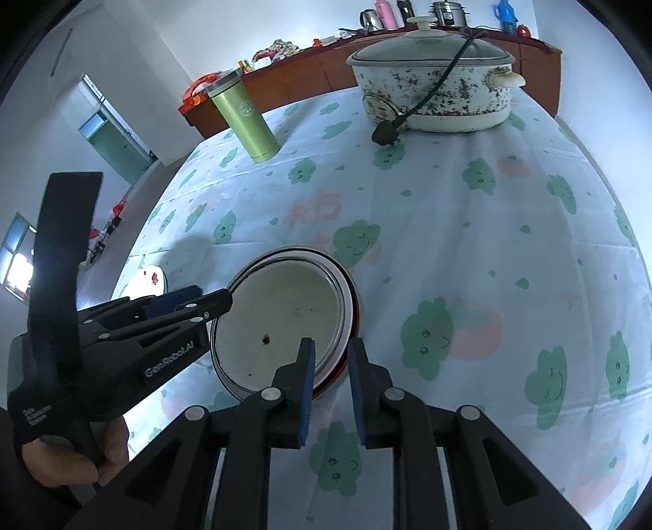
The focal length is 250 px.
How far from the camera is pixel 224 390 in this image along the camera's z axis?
23.2 cm

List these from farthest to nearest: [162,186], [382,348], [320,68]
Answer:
1. [162,186]
2. [320,68]
3. [382,348]

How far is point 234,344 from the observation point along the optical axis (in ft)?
0.63

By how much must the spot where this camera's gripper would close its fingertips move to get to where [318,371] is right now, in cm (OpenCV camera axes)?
(-0.7, 1.8, 1.4)

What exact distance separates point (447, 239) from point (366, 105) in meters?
0.28

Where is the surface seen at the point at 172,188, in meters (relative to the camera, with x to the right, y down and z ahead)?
(-0.443, -0.263, 0.574)

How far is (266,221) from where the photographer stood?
332 mm

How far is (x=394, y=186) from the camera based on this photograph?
281 millimetres

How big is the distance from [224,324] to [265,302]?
4.3 centimetres

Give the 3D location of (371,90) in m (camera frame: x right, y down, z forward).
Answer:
(0.065, -0.291, 0.297)

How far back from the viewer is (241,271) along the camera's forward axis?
0.697 ft

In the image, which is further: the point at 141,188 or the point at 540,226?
the point at 141,188

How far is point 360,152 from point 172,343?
34.8 centimetres

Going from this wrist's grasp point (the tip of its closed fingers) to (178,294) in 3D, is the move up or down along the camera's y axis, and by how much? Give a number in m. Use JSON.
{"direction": "up", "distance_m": 0.026}

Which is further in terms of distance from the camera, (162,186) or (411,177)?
(162,186)

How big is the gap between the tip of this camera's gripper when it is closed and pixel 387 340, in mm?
89

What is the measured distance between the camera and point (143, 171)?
440.0 centimetres

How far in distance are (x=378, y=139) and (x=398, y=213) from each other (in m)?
0.13

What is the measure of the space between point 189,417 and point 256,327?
0.15 m

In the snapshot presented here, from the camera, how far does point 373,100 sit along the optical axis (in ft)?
1.01

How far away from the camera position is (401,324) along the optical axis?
205 millimetres

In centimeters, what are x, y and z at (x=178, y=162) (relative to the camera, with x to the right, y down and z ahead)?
(-248.6, -195.8, 325.1)

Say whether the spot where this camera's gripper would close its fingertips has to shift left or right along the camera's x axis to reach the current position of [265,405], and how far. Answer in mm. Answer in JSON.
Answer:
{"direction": "left", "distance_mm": 21}

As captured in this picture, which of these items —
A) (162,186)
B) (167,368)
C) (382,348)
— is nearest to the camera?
(167,368)

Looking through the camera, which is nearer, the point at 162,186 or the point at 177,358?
the point at 177,358

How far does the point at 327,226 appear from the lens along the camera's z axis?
0.29 m

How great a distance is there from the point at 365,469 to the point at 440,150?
37.6 centimetres
